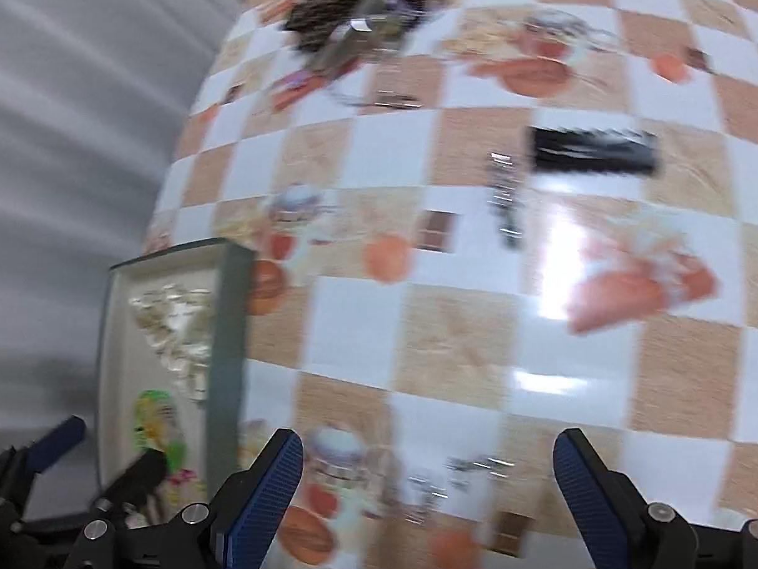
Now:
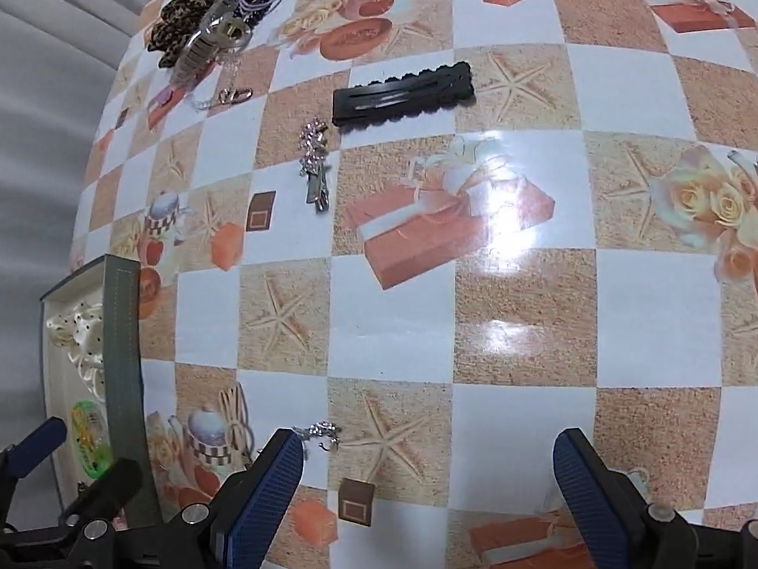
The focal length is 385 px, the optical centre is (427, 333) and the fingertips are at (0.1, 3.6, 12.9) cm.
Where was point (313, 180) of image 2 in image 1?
[501, 213]
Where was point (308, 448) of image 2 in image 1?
[467, 480]
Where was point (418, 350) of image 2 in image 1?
[598, 396]
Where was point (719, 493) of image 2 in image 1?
out of view
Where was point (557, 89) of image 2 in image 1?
[721, 178]
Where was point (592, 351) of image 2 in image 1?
[732, 412]
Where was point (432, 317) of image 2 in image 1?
[613, 368]
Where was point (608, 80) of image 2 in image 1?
[757, 177]
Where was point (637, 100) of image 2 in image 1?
out of view
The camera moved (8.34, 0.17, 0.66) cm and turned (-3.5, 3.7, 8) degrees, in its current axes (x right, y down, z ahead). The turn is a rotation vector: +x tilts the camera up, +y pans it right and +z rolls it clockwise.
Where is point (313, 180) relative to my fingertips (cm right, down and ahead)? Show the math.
Same point in image 1: (501, 213)
Lens distortion: too large to triangulate
Depth ≈ 20.1 cm
Right of the camera ≈ -6.5 cm
Down from the camera ≈ -8.7 cm
Offset = (right, down, depth) - fingertips = (-6.5, -8.7, 20.1) - (0.1, 3.6, 12.9) = (-6.6, -12.3, 7.2) cm
Would the fingertips close on that exact spot? no
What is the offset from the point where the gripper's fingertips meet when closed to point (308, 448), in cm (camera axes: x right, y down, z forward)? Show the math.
Same point in image 1: (467, 480)
Lens distortion: too large to triangulate
Depth ≈ 19.6 cm
Right of the camera ≈ -6.5 cm
Down from the camera ≈ 6.3 cm
Offset = (right, down, depth) - fingertips = (-6.5, 6.3, 19.6) - (0.1, 3.6, 12.9) = (-6.6, 2.7, 6.7) cm
Would the fingertips close on that exact spot? no
